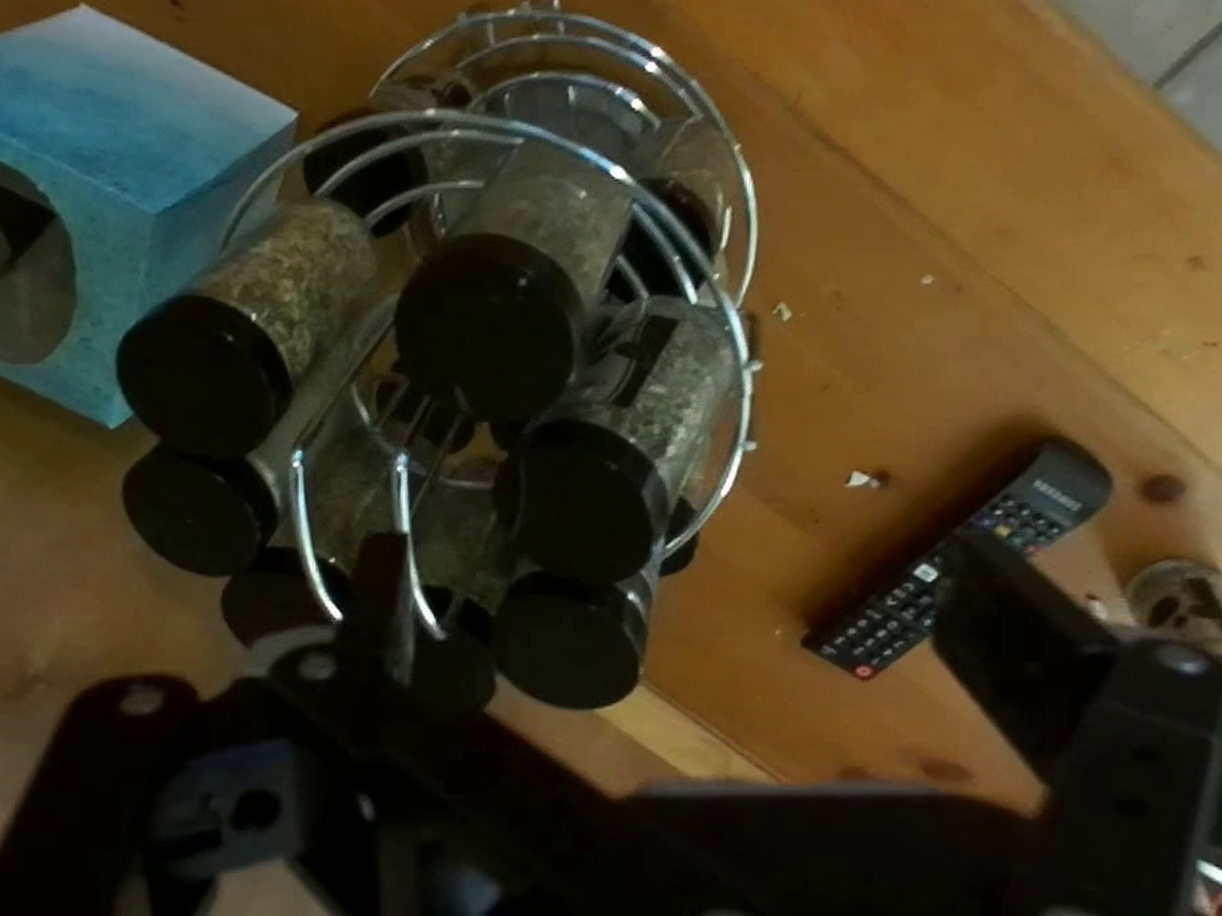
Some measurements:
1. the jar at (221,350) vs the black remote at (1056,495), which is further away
The black remote
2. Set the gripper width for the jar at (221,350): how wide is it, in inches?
Approx. 1.5 in
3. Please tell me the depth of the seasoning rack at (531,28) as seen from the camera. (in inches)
Approx. 15.6 in
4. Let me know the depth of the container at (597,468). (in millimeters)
Approx. 239 mm
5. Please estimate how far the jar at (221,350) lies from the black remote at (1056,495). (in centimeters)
Approx. 37.6 cm
